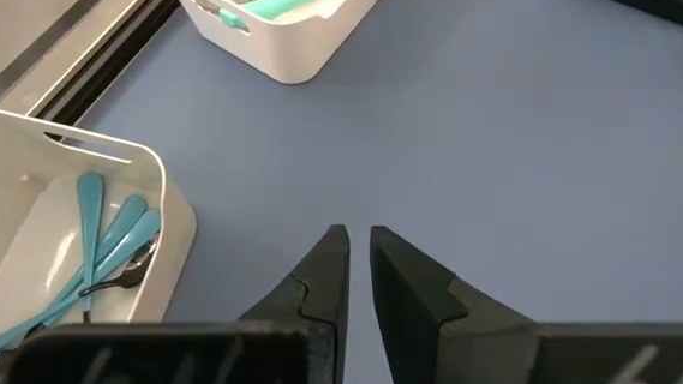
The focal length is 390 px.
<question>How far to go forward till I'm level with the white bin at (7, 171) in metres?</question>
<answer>0.143 m</answer>
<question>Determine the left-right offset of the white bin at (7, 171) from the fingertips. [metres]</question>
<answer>0.221 m to the left</answer>
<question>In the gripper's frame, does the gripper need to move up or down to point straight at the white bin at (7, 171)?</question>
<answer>down</answer>
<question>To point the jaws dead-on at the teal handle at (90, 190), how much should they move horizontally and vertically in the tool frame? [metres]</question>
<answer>0.178 m to the left; 0.049 m down</answer>
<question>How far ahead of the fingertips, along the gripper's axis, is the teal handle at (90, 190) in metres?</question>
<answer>0.158 m</answer>
